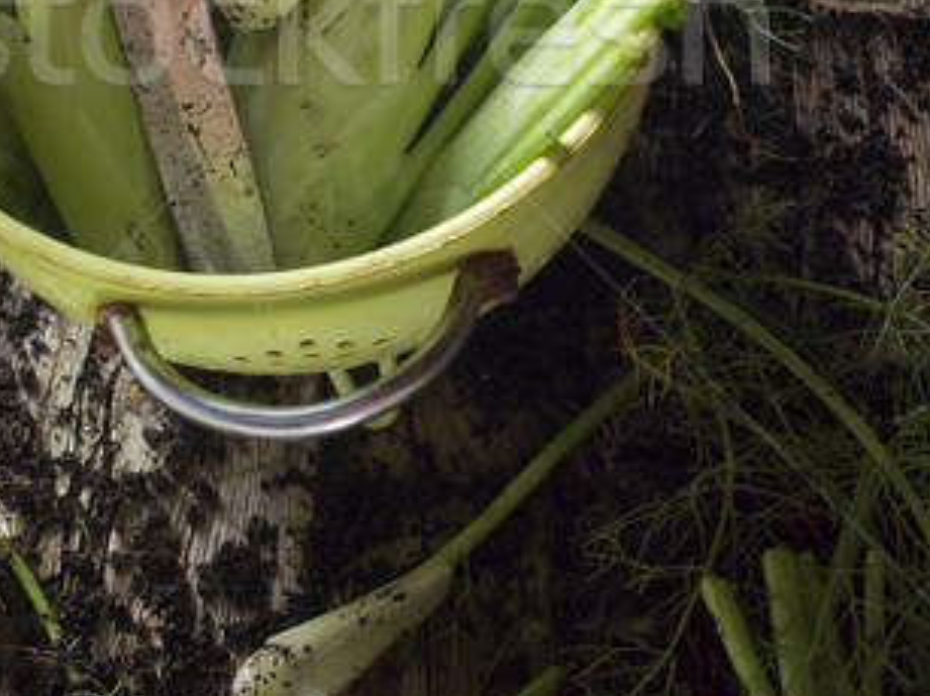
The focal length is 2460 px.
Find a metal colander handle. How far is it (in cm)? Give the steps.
Location: (337, 410)
Edges: (156, 397), (513, 295)
Apparent size = sqrt((513 - 156)**2 + (397 - 295)**2) = 371 px
True size ~ 9.5 cm
Distance from the camera = focal length * true size / apparent size = 2460 * 9.5 / 371 = 63.0 cm
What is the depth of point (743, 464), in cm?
70.7
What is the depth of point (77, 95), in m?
0.68
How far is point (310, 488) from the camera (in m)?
0.72
